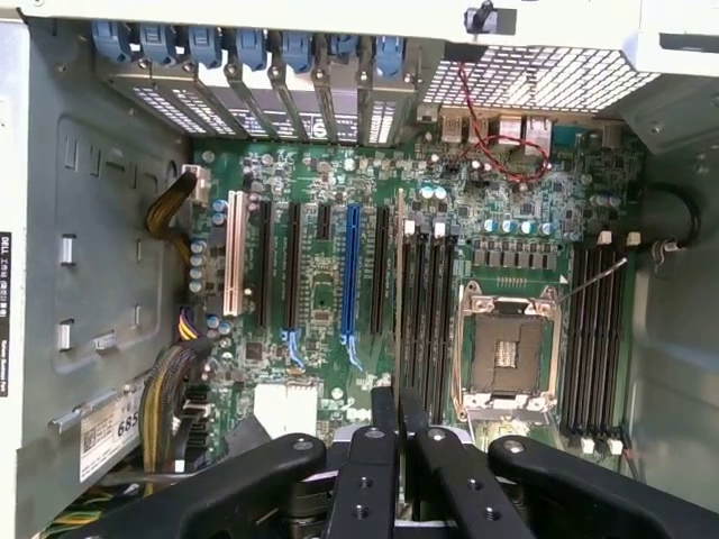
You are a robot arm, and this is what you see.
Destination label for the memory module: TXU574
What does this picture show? It shows the inside of an open computer case with a green motherboard, several expansion slots and a CPU socket, with a black gripper in the foreground.
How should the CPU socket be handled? Avoid touching the contacts in its centre, as they are easily damaged.
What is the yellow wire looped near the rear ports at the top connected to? That looped wire is red, not yellow.
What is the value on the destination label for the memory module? The destination label for the memory module reads TXU574.
I want to know how far the CPU socket at pixel (506, 348) is from the camera. Use cm. Round it. Format: JSON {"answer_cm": 32}
Depth to the spot at pixel (357, 25), please. Use cm. Round it. Format: JSON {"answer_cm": 16}
